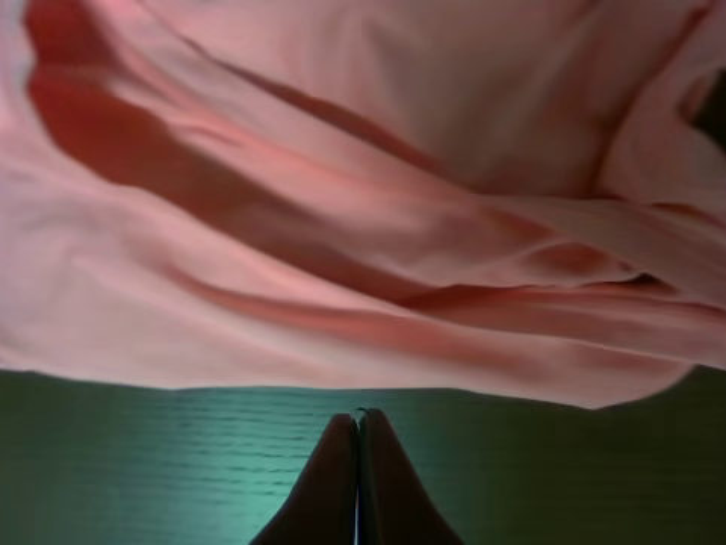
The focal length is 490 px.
Operator: Roughly how far is the spot at (570, 429) from the spot at (18, 509) in the actual scene?
A: 13.6 centimeters
B: 23.9 centimeters
Robot: B
Operator: What distance separates the spot at (71, 176) from the camera?
A: 57.9 centimeters
B: 19.7 centimeters
C: 33.8 centimeters
D: 11.5 centimeters
Robot: B
Operator: Tell me how far into the scene the spot at (70, 459) sits, measured from the camera.
A: 10.5 centimeters
B: 42.1 centimeters
C: 84.4 centimeters
D: 21.0 centimeters
Robot: D
Operator: Say the depth of the spot at (570, 429).
A: 53.0 centimeters
B: 32.4 centimeters
C: 19.8 centimeters
D: 12.1 centimeters
Robot: C
